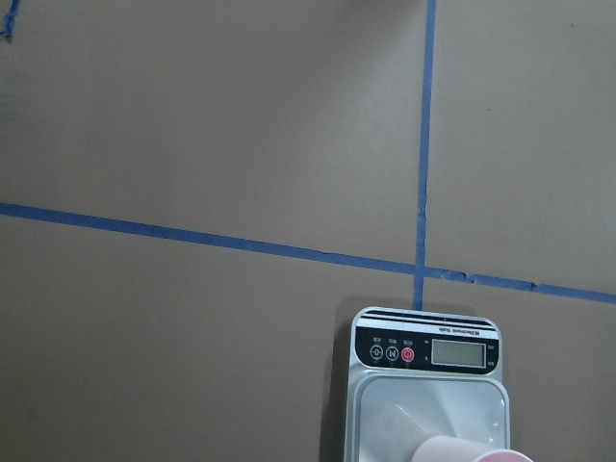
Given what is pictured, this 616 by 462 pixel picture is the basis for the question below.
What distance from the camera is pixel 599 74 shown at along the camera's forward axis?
0.534 m

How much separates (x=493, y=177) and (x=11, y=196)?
17.86 inches

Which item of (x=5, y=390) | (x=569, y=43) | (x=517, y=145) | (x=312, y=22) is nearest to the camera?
(x=5, y=390)

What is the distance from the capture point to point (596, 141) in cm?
51.5

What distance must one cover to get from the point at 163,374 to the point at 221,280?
9.0 cm

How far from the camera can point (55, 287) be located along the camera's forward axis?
1.184 ft

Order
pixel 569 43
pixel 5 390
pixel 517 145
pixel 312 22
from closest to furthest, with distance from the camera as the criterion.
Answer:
pixel 5 390 → pixel 312 22 → pixel 517 145 → pixel 569 43

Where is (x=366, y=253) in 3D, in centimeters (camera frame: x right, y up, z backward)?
(5.5, -1.9, -42.6)

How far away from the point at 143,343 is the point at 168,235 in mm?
92

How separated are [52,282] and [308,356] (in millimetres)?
221

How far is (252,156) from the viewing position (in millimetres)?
417

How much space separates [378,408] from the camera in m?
0.370

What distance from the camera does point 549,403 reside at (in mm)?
445

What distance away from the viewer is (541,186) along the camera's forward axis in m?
0.487

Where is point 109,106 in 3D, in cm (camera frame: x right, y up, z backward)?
(-17.6, 11.3, -39.6)

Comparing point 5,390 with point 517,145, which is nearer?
point 5,390

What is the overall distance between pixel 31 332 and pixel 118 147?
0.547ft

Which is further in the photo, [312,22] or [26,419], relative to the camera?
[312,22]

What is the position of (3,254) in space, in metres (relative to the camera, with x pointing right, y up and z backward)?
(-0.244, -0.017, -0.356)

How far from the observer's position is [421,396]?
14.96 inches

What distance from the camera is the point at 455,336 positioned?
411 mm

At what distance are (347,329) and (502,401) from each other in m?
0.150

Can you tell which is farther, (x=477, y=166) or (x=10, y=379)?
(x=477, y=166)
